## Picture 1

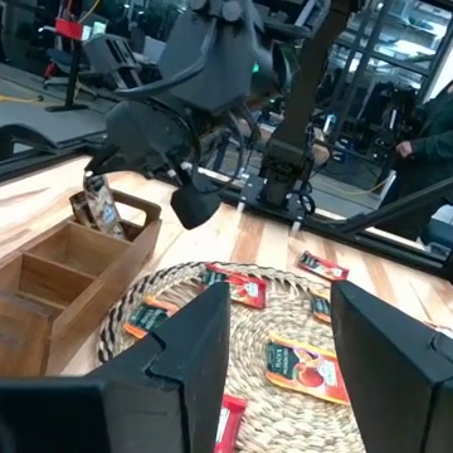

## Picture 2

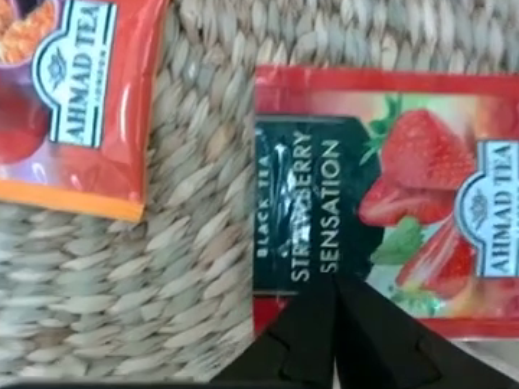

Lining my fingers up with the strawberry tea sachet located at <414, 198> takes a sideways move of 1.8 cm to the right.
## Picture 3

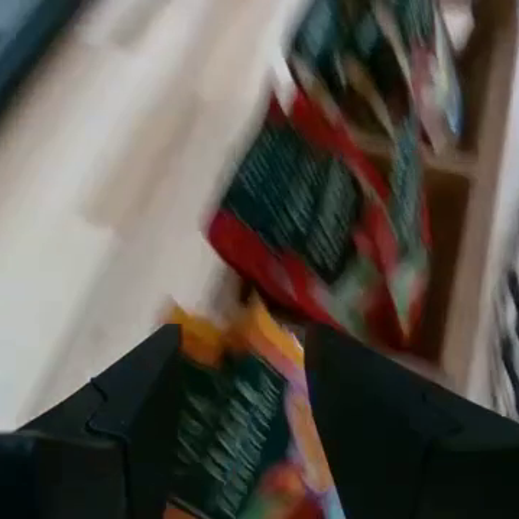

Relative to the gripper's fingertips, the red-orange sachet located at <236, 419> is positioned 0.2 cm to the left, 2.4 cm down and 0.4 cm forward.
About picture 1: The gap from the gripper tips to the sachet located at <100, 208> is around 34.2 cm.
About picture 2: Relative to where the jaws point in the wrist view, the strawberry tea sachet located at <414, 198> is 2.1 cm up.
